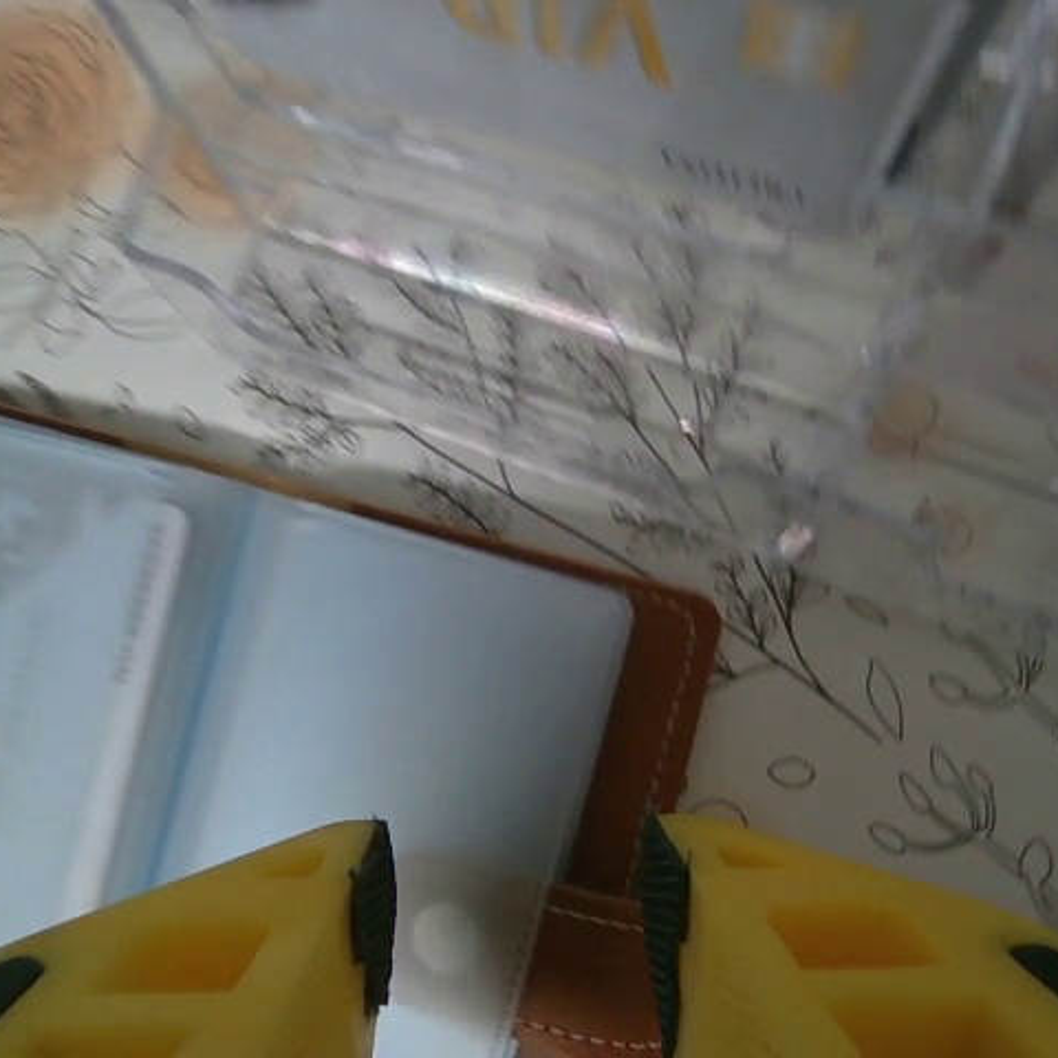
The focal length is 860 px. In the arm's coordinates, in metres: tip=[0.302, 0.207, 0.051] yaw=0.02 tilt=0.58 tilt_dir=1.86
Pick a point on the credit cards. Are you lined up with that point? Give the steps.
Credit cards: at (124, 662)
Spot straight below the gripper: (547, 810)
Offset right in the picture ≈ -0.065 m
Offset up in the picture ≈ 0.020 m
Picture right, in the arm's axes = (cos(yaw), sin(yaw)) = (cos(0.02), sin(0.02)) = (1.000, 0.020)
Picture up, in the arm's axes = (-sin(yaw), cos(yaw)) = (-0.020, 1.000)
Move = offset right × picture right + offset up × picture up = -0.065 × (1.000, 0.020) + 0.020 × (-0.020, 1.000) = (-0.065, 0.019) m
New position = tip + move = (0.302, 0.207) + (-0.065, 0.019) = (0.237, 0.226) m
Length of the move = √((-0.065)² + 0.019²) = 0.068 m
Lined up (within 0.02 m)? 0.068 ≥ 0.02, so no
